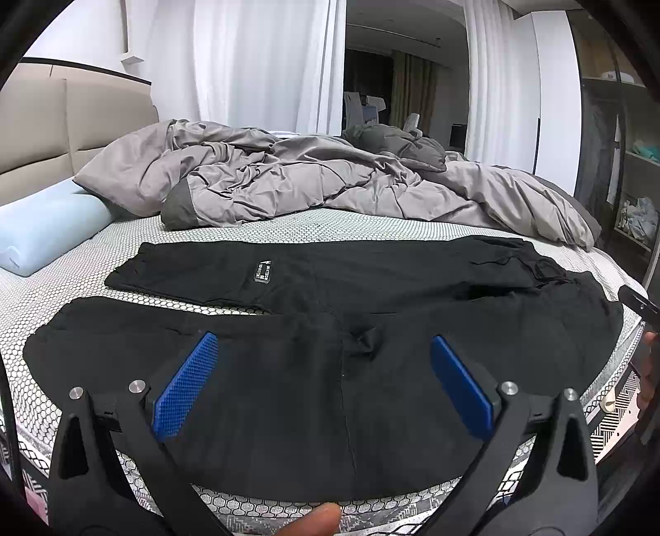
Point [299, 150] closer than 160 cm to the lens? Yes
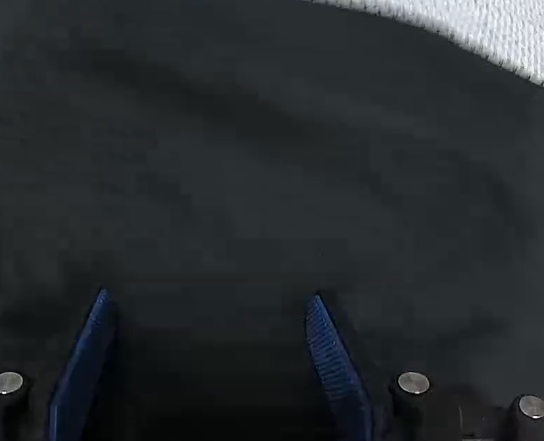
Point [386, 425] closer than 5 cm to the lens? No
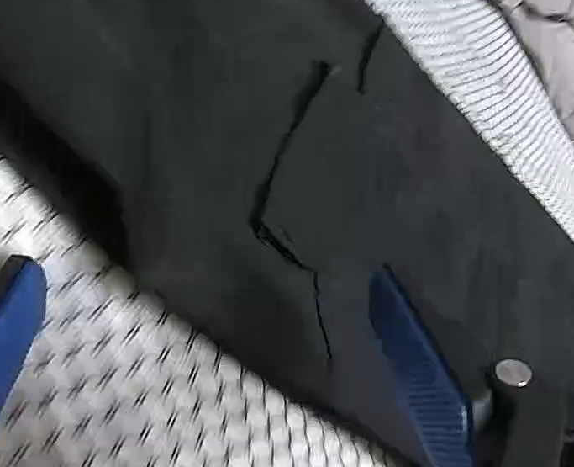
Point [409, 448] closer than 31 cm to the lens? Yes
